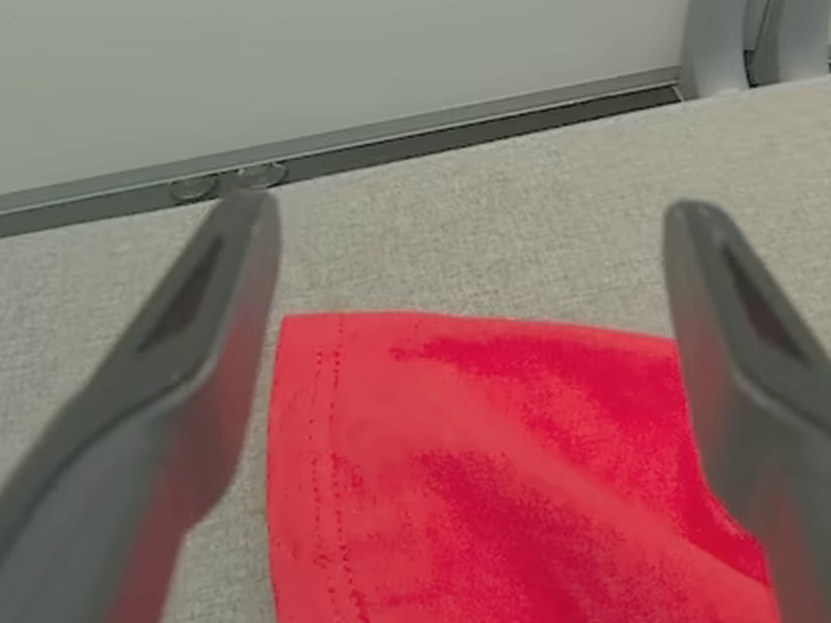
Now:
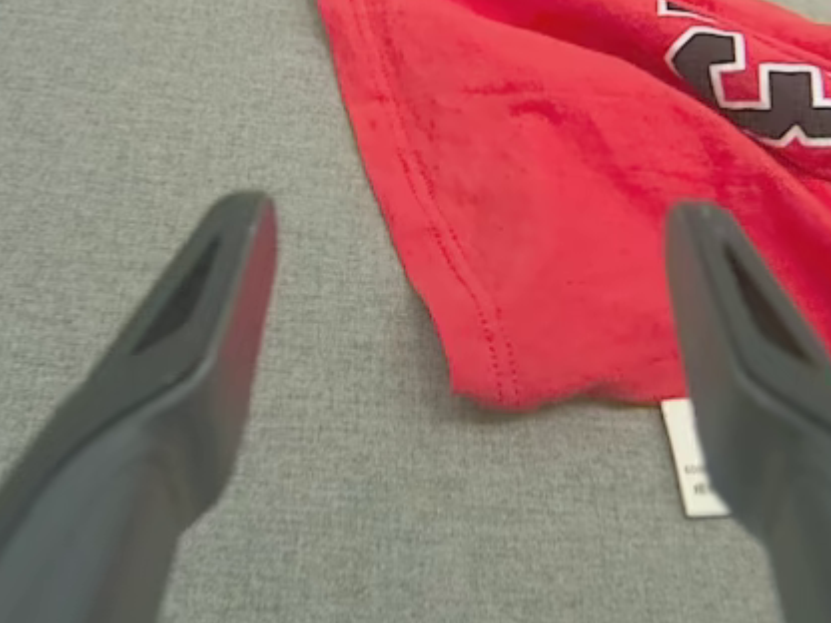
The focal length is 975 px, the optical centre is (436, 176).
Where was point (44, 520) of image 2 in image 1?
on the gripper
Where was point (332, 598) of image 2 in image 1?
out of view
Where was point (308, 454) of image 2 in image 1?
out of view
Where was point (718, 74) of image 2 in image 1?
out of view
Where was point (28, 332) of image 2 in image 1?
out of view
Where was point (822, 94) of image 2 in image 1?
out of view
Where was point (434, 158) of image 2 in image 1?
out of view
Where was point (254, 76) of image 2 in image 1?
out of view
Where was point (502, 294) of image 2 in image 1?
out of view
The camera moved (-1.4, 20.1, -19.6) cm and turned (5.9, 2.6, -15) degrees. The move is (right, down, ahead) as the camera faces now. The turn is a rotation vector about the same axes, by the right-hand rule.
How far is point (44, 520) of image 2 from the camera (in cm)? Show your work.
In image 1: it moves with the camera, so can't triangulate
Estimated depth ≈ 6.8 cm
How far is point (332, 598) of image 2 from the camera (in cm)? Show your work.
In image 1: out of view, so can't triangulate
Estimated depth ≈ 21.7 cm
